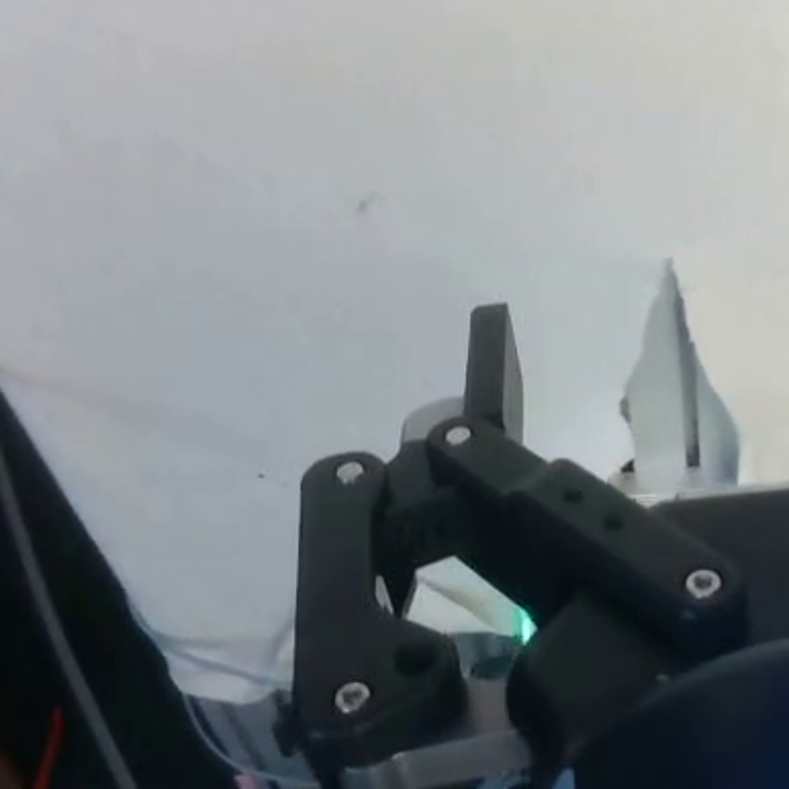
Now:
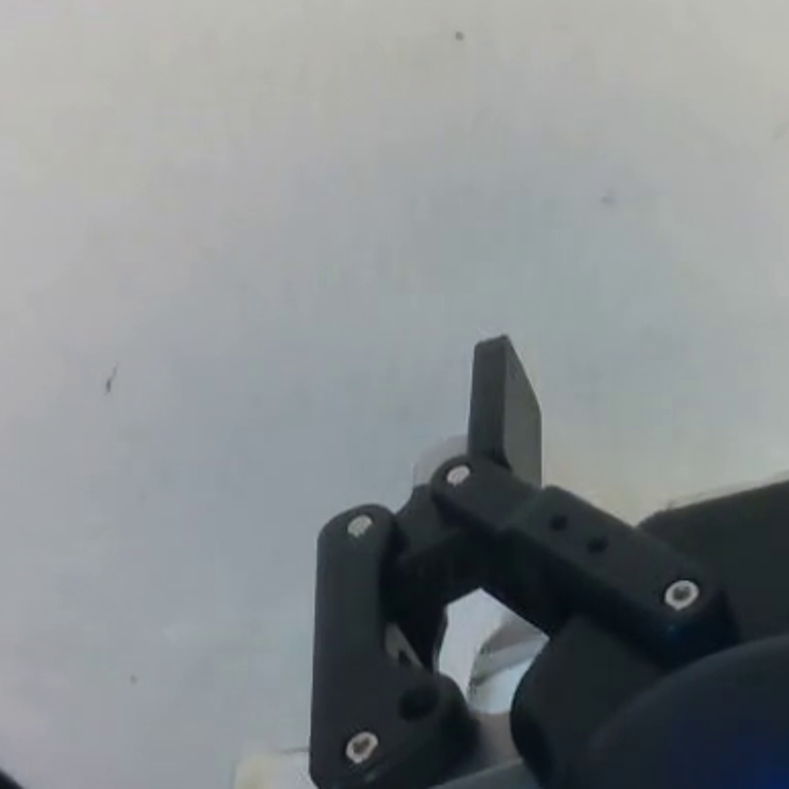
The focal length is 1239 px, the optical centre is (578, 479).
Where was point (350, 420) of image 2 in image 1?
[550, 274]
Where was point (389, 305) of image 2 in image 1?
[623, 180]
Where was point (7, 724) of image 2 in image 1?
[126, 503]
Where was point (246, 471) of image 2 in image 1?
[444, 303]
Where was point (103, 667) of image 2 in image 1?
[240, 462]
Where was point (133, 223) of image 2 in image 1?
[445, 69]
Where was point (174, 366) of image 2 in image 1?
[424, 199]
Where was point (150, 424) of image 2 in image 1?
[380, 246]
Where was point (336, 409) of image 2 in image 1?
[542, 263]
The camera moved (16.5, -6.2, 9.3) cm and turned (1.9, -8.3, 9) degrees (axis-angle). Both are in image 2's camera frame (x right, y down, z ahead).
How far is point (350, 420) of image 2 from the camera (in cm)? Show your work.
In image 1: (550, 274)
Lens distortion: small
Without the rotation = (550, 274) rotated by (-1.9, 8.3, -9) degrees = (701, 308)
Shift in x = 701 - 350 = 351 px
Pixels from centre = 701 - 578 = 123 px
Depth = (focal length * move right - pixels from centre * move ahead) / shift = (1239 * 16.5 - 123 * 9.3) / 351 = (20443.5 - 1143.9) / 351 = 19299.6 / 351 = 55.0 cm
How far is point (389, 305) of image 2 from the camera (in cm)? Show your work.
In image 1: (623, 180)
Lens distortion: small
Without the rotation = (623, 180) rotated by (-1.9, 8.3, -9) degrees = (758, 202)
Shift in x = 758 - 389 = 369 px
Pixels from centre = 758 - 578 = 180 px
Depth = (focal length * move right - pixels from centre * move ahead) / shift = (1239 * 16.5 - 180 * 9.3) / 369 = (20443.5 - 1674) / 369 = 18769.5 / 369 = 50.9 cm
